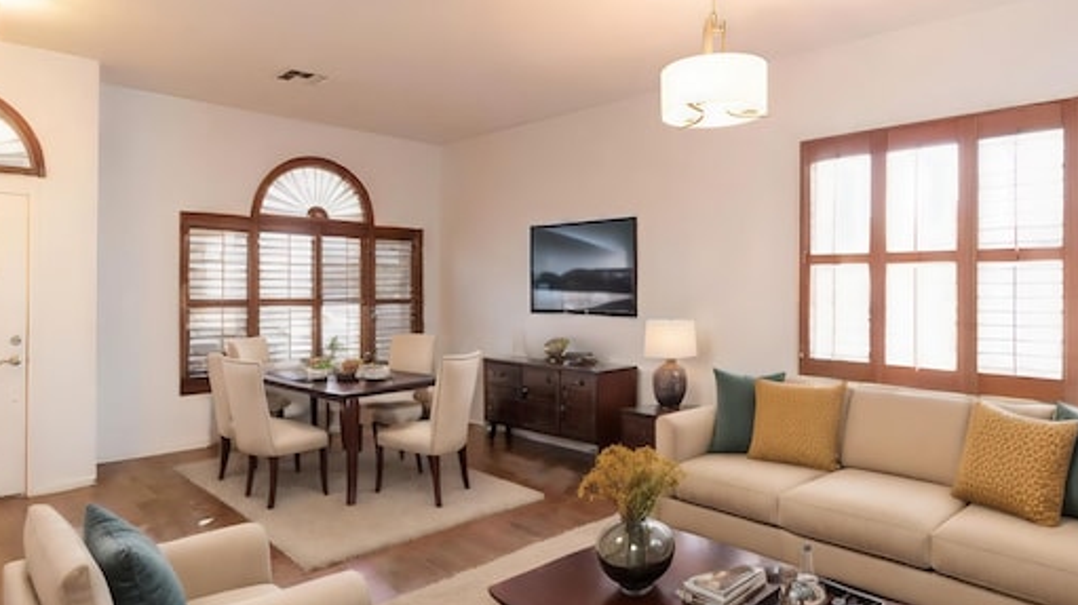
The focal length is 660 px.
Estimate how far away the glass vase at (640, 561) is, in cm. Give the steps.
Edge pixels: (595, 550), (675, 550)
Physical size: about 26.6 cm
Apparent size = 675 - 595 = 80 px
Depth = focal length * physical size / apparent size = 660 * 26.6 / 80 = 219.4 cm
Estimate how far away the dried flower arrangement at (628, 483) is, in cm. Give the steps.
Edge pixels: (601, 450), (670, 494)
Physical size: about 27.2 cm
Apparent size = sqrt((670 - 601)^2 + (494 - 450)^2) = 82 px
Depth = focal length * physical size / apparent size = 660 * 27.2 / 82 = 218.9 cm
